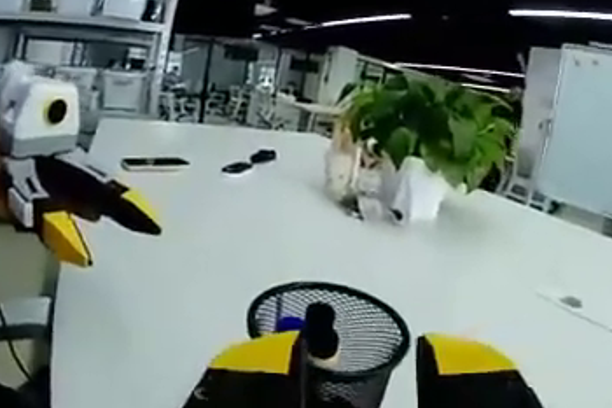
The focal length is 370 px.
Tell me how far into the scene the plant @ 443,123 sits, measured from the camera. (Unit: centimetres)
Estimated at 66.3 cm.

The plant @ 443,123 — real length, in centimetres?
It's about 36.1 cm long.

